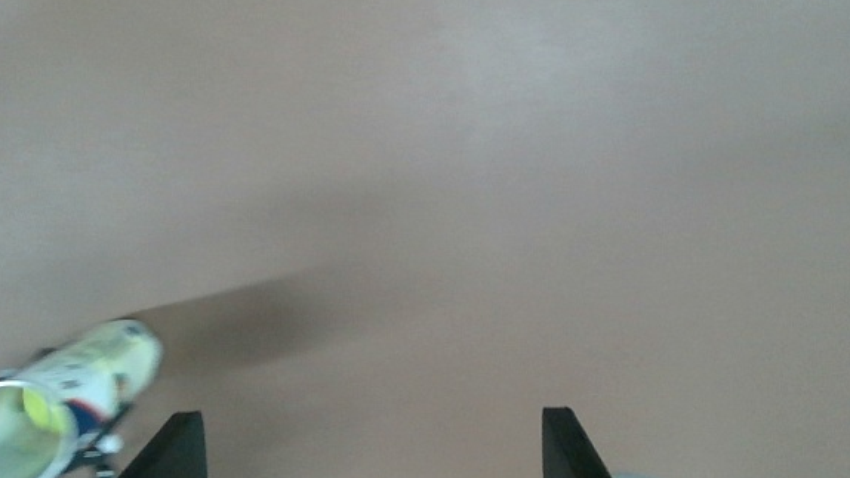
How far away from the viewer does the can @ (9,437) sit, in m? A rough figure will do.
0.39 metres.
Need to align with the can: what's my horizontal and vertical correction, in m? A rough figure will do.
Left: 0.27 metres, down: 0.12 metres.
